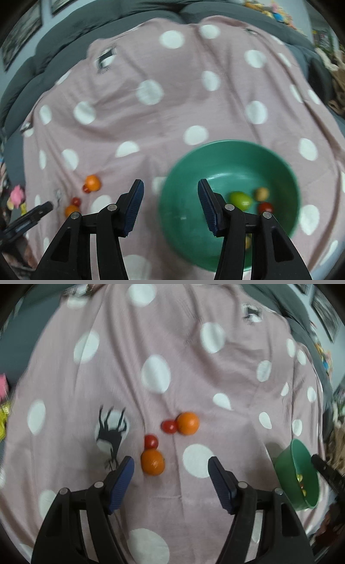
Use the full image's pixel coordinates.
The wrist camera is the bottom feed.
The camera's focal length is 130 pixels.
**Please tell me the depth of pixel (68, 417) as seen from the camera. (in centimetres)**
18.5 cm

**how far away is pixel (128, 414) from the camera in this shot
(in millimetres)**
204 mm

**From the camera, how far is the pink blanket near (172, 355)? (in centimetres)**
25.4 cm

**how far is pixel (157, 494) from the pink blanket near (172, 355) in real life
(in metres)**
0.264 m

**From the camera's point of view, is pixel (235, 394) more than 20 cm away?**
yep

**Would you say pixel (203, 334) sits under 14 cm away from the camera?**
nope

